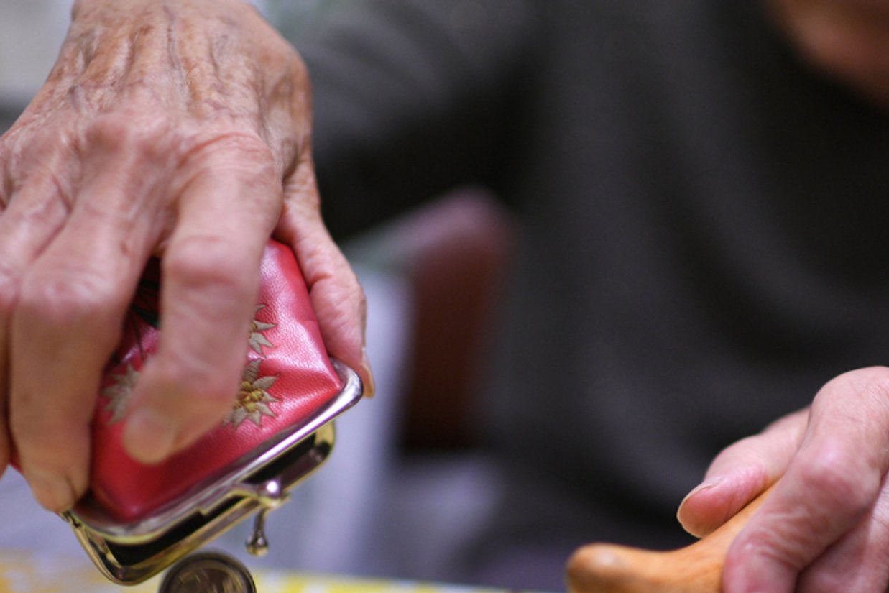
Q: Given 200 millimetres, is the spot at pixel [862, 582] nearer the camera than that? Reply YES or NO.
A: NO
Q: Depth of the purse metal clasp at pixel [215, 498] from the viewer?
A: Approximately 28.8 centimetres.
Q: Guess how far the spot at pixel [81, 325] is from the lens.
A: It's roughly 27.0 centimetres from the lens.
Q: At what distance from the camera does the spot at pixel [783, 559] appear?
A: 27.3 centimetres or so.
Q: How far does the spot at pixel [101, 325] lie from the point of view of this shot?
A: 27.2 centimetres, roughly.
